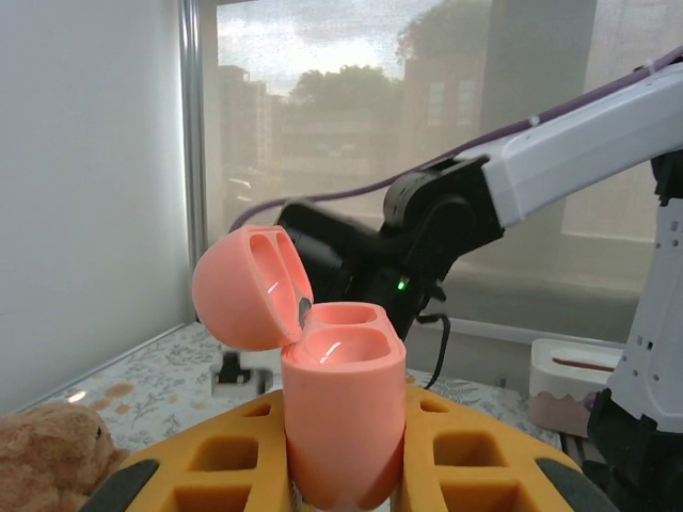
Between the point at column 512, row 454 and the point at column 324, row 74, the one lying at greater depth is the point at column 324, row 74.
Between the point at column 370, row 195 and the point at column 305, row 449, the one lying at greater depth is the point at column 370, row 195.
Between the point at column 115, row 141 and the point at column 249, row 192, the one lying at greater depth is the point at column 249, row 192.
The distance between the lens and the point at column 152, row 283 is 86 cm.
